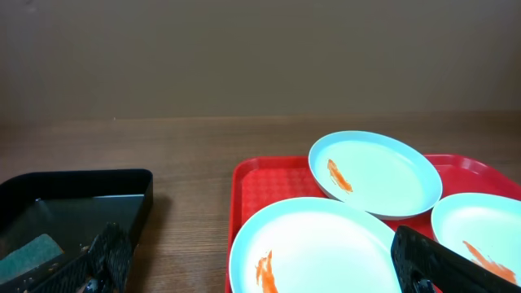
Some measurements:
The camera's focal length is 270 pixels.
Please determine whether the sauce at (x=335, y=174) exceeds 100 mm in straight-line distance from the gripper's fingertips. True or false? True
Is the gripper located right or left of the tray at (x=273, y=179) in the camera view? Left
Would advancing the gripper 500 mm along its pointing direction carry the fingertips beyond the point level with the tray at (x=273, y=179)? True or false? True
